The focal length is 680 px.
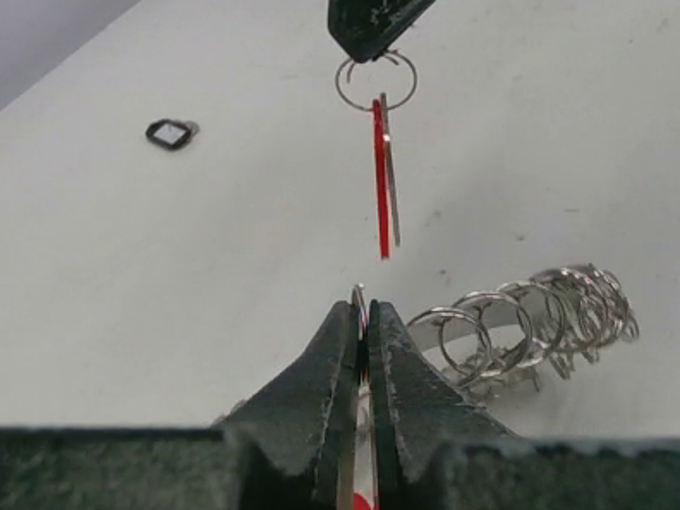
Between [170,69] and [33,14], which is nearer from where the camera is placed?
[170,69]

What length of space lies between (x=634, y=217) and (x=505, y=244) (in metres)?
0.063

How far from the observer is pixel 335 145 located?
434mm

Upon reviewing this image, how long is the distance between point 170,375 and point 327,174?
0.152 m

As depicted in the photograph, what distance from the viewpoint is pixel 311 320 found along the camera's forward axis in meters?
0.339

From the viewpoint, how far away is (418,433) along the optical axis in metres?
0.078

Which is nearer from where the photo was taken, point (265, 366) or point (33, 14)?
point (265, 366)

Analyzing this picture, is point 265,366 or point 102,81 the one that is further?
point 102,81

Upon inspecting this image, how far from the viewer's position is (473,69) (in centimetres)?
44.6

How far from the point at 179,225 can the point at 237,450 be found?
0.401 m

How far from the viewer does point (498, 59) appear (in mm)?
445

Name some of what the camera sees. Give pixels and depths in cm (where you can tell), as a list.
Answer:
- red key (382,174)
- black key (170,133): 49.9 cm

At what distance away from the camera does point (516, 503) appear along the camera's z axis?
3.2 centimetres

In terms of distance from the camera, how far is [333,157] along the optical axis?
1.396ft

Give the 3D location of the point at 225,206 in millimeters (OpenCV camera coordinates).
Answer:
(-71, -30, 423)

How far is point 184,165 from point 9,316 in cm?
14.6

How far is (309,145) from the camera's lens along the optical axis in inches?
17.40

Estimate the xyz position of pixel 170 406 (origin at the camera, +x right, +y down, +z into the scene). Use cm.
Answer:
(-8.1, 7.2, 32.9)
